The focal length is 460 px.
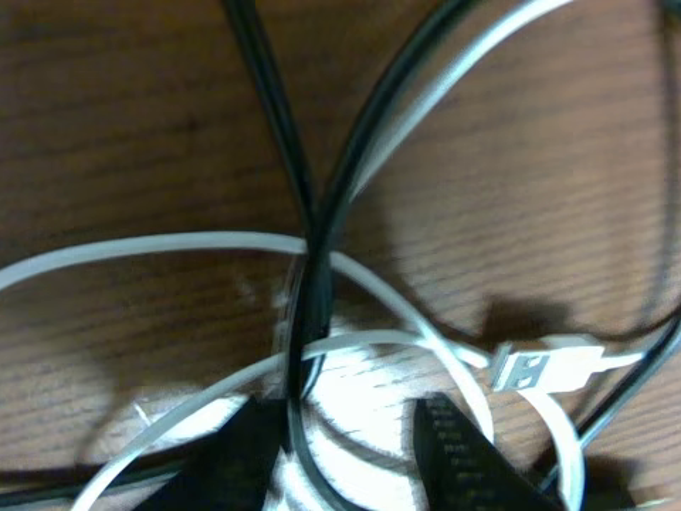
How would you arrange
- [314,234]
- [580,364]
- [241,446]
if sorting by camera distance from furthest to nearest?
[580,364] → [314,234] → [241,446]

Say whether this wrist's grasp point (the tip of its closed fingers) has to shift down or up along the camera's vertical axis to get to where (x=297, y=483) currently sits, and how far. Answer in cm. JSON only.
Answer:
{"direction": "down", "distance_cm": 2.2}

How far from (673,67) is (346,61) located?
0.074m

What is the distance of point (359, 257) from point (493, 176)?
0.110ft

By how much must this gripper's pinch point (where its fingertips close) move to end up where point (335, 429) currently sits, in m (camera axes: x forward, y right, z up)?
(0.015, -0.002, -0.008)

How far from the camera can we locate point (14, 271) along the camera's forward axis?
0.277 ft

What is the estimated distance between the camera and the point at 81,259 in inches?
3.39

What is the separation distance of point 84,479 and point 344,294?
0.070 metres

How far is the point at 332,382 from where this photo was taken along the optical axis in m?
0.106

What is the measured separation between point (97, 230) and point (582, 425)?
0.133 m

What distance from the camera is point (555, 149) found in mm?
100

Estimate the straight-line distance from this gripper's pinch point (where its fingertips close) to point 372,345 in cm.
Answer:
1.8

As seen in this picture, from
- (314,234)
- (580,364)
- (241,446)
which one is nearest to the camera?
(241,446)

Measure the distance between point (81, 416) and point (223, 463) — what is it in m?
0.049

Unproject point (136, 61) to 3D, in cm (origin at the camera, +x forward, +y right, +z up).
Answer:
(7.8, -3.4, 3.3)

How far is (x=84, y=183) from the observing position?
82 mm

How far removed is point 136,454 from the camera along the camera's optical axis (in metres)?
0.101

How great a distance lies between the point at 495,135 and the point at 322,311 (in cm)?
5.2

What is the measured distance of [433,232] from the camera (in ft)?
0.327

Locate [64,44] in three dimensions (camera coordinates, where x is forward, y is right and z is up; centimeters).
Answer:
(7.5, -4.5, 3.4)

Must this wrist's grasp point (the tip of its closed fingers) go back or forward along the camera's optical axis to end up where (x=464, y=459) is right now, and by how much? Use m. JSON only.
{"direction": "back", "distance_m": 0.029}

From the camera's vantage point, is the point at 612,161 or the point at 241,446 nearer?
the point at 241,446

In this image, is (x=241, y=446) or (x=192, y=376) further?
(x=192, y=376)

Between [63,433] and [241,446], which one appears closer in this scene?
[241,446]

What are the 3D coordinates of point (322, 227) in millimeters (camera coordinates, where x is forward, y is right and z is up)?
(93, -3, 6)

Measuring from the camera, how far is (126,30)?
0.250ft

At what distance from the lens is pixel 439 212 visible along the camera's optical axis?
0.323 ft
